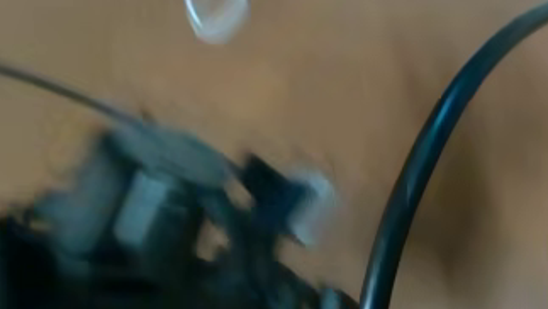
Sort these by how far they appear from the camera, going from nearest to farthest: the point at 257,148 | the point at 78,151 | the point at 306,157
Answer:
1. the point at 306,157
2. the point at 257,148
3. the point at 78,151

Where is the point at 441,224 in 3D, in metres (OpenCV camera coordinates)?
(0.152, 0.063, 0.480)

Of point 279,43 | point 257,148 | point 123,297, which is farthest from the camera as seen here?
point 279,43

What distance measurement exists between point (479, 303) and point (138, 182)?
0.305 meters

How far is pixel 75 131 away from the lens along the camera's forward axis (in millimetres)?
941

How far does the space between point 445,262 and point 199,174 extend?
274 mm

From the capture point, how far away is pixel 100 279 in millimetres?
275

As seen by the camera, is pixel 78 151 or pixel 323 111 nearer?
pixel 323 111

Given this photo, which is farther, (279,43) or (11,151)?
(11,151)

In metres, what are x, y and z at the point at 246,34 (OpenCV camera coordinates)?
(-0.033, -0.159, 0.760)

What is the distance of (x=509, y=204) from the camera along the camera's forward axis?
447 mm

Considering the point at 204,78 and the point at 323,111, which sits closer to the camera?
the point at 323,111

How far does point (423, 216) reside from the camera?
1.621 feet

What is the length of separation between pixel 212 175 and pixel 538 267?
28.4 cm

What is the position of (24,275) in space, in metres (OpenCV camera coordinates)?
(-0.110, 0.055, 0.261)

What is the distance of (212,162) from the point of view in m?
0.302

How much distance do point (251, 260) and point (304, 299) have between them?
0.132 feet

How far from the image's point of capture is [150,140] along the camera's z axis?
0.291 m

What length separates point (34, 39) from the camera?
89.1cm

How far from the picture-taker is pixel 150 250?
27.6cm

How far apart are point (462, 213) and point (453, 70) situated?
0.491 ft

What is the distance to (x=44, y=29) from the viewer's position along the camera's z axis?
2.935 ft
